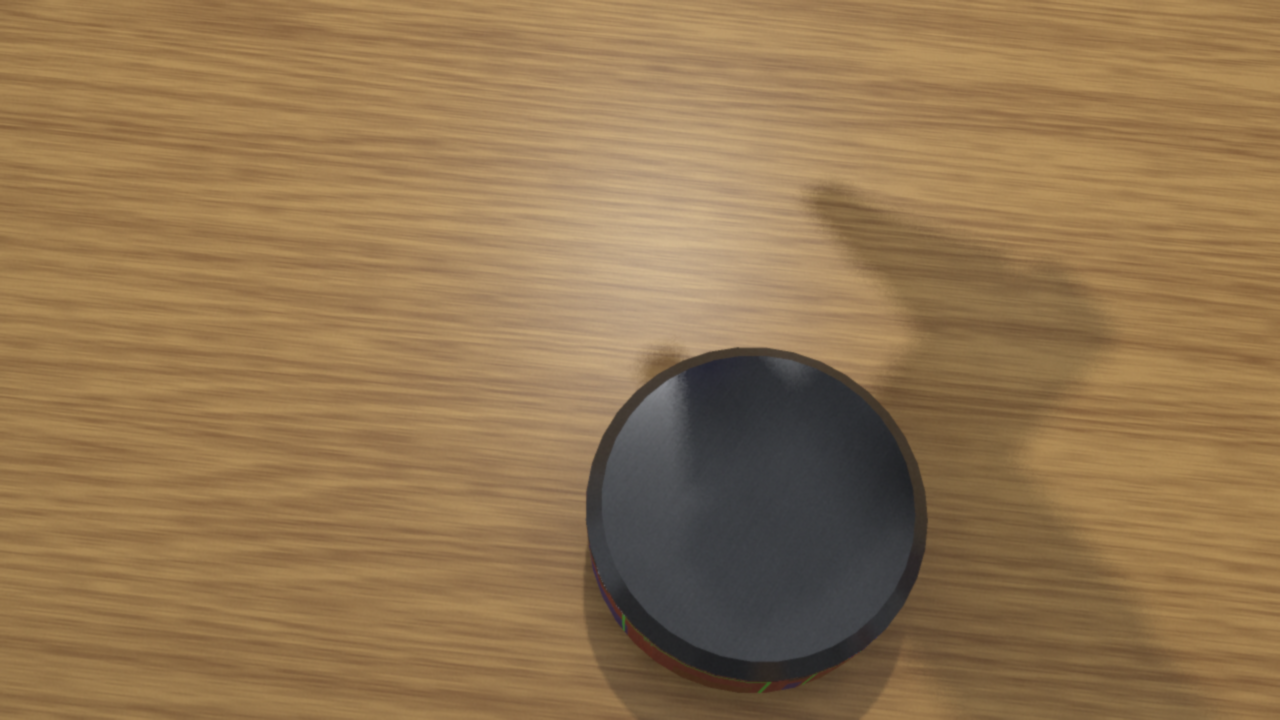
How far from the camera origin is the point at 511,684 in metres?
0.312

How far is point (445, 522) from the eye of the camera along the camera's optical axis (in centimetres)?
32.7

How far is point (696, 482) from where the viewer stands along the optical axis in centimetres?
29.6

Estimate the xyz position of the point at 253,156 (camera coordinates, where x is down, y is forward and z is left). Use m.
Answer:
(-0.062, 0.368, 0.118)

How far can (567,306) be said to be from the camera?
351 millimetres

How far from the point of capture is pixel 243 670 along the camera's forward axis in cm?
31.3

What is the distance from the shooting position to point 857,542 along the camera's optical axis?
11.47 inches

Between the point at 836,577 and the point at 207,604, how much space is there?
0.165m

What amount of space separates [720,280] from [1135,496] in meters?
0.131

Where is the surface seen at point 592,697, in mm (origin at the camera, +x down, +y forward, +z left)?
(87, 311, 12)

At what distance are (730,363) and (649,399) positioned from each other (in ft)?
0.075

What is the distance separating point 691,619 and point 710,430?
4.7cm

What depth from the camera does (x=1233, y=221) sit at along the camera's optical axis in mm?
364

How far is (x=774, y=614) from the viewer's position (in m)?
0.285

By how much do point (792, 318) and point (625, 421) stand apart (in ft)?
0.242

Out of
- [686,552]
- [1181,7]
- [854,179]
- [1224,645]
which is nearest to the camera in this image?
[686,552]

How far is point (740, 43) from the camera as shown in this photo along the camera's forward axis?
385mm

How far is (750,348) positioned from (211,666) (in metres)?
0.163

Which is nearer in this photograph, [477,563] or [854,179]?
[477,563]

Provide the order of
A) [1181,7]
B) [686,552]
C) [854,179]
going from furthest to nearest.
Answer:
1. [1181,7]
2. [854,179]
3. [686,552]

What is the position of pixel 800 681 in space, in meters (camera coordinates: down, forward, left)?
(0.079, 0.294, -0.039)

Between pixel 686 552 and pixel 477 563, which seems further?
pixel 477 563

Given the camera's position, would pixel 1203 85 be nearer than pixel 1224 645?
No
